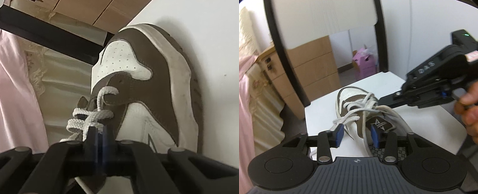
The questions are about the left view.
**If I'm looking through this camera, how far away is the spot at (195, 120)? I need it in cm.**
19.6cm

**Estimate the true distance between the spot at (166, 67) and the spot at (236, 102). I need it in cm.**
6.8cm

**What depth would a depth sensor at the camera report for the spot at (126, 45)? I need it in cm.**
21.1cm

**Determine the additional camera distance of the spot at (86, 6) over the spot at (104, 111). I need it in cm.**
52.6cm

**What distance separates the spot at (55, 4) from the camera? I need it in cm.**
65.9cm

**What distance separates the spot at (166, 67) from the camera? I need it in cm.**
20.1cm

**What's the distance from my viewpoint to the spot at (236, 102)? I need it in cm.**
17.8cm

